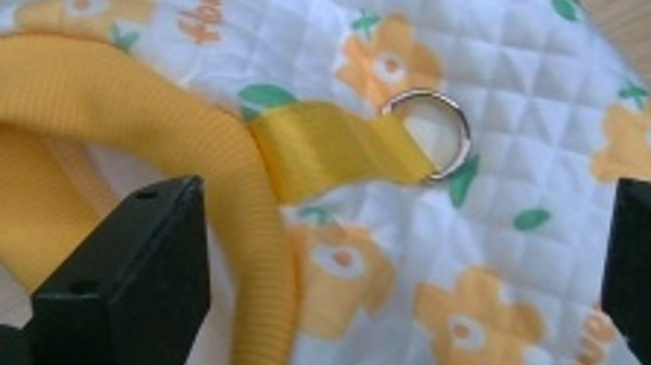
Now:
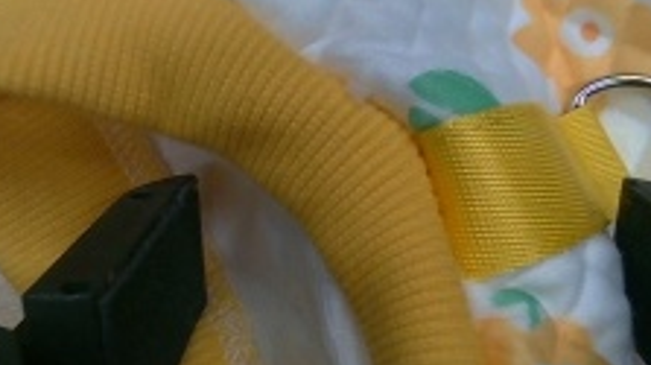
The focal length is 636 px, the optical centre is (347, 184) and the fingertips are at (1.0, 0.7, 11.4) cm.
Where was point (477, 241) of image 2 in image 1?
[289, 182]
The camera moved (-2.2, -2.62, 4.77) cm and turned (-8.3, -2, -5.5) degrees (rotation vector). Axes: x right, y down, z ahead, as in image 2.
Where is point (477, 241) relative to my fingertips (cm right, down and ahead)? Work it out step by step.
Same point in image 1: (289, 182)
Lens distortion: small
Without the rotation = (289, 182) rotated by (8.3, 2, 5.5) degrees = (316, 85)
Disparity in x = 316 - 477 = -161 px
Pixels from centre = 316 - 347 = -31 px
Depth = (focal length * move right - pixels from centre * move ahead) / disparity = (636 * (-2.2) - (-31) * 4.77) / (-161) = (-1399.2 - (-147.87)) / (-161) = -1251.33 / (-161) = 7.8 cm
Right of the camera = (x - centre x) * depth / focal length = (477 - 347) * 7.8 / 636 = 1.6 cm
Down from the camera = (y - centre y) * depth / focal length = (241 - 184) * 7.8 / 636 = 0.7 cm
From the fingertips = (right, down, depth) - fingertips = (1.6, 0.7, 7.8) - (1.0, 0.7, 11.4) = (0.6, 0.0, -3.6) cm
Between the fingers? maybe
